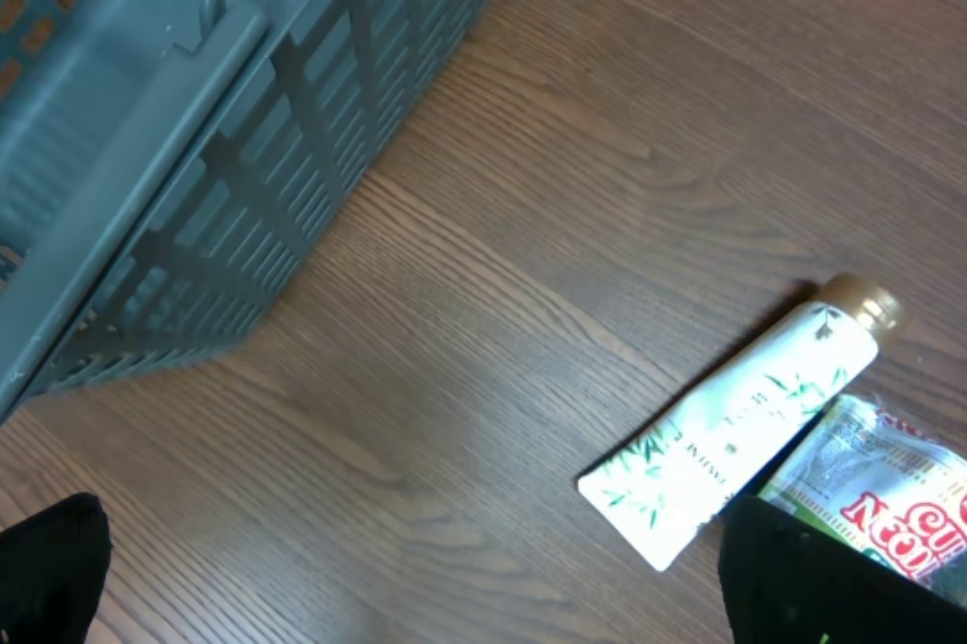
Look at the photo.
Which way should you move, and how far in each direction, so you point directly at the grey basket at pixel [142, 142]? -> 6.0 cm left / 5.1 cm up
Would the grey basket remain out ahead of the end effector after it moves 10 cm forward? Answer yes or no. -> no
